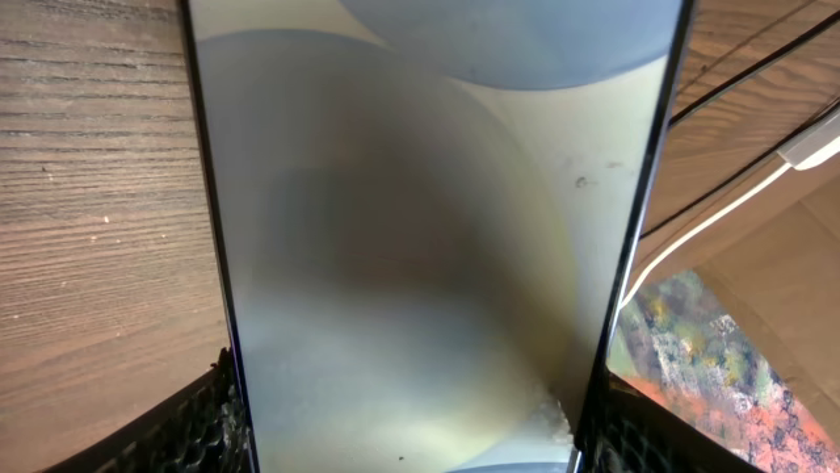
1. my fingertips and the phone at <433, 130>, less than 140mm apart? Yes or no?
yes
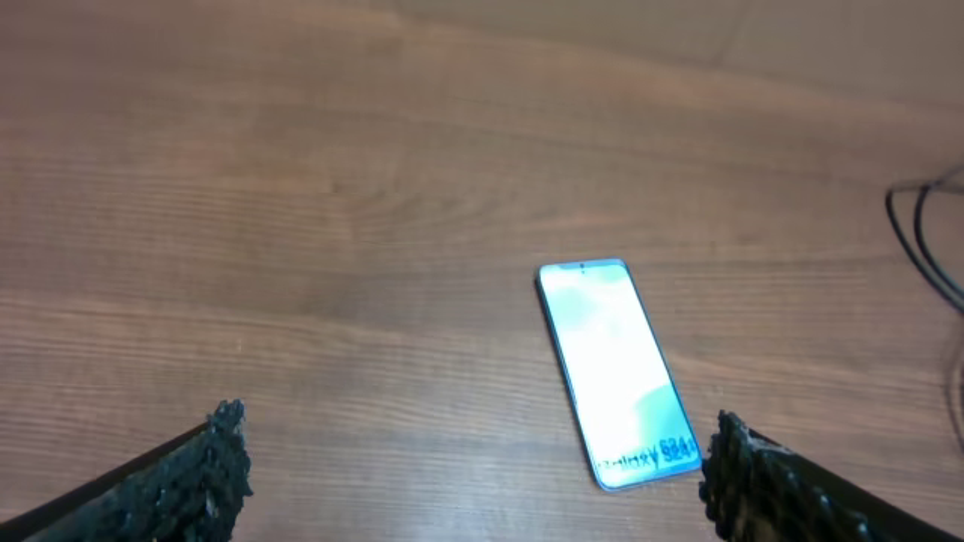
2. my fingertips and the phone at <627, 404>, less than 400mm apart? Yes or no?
yes
